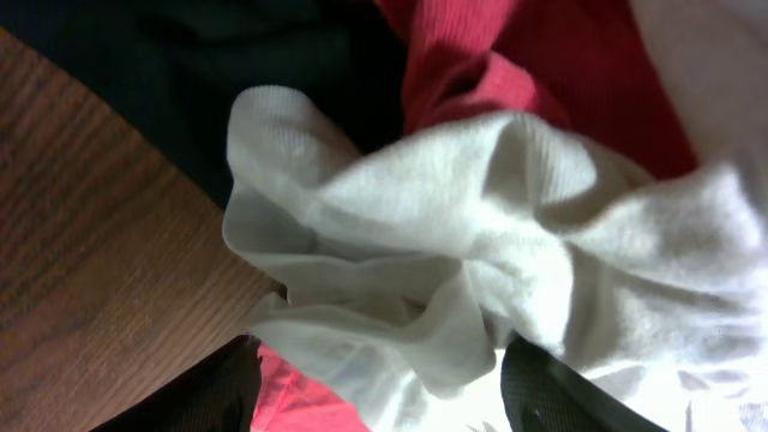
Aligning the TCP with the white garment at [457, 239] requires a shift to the right.
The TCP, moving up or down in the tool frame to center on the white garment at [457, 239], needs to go four centimetres up.
